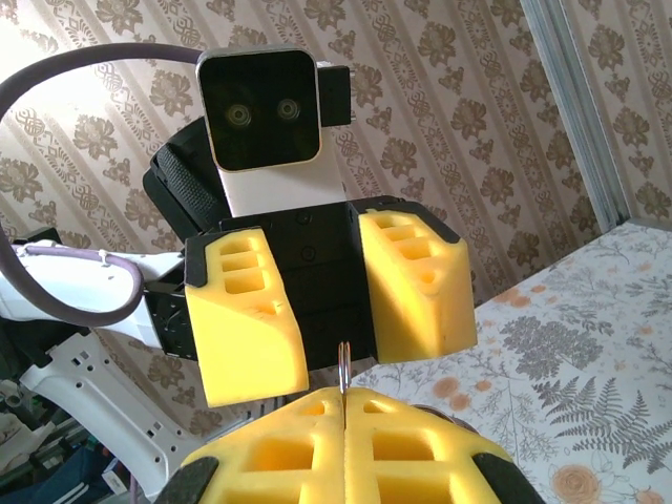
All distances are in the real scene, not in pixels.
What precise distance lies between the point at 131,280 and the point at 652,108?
2.412 feet

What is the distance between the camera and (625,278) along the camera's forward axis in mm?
596

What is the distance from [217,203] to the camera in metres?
0.23

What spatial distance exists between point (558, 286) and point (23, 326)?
706mm

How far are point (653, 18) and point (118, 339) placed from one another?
960 millimetres

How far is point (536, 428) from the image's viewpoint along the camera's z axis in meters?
0.45

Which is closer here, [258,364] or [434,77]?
[258,364]

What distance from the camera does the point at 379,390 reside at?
0.66m

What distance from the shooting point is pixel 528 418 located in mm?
471

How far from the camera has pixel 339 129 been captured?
0.70m

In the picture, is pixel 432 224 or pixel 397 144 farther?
pixel 397 144

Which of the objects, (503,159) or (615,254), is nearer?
(615,254)

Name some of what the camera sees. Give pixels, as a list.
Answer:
- keyring (342, 370)

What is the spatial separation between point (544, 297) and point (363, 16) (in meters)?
0.54

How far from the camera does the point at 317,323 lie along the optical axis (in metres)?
0.17

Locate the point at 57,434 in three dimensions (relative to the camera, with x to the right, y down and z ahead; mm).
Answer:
(-797, 516, 1145)

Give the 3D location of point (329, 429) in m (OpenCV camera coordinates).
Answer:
(-0.002, 0.031, 0.071)

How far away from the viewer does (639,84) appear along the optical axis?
60.9cm
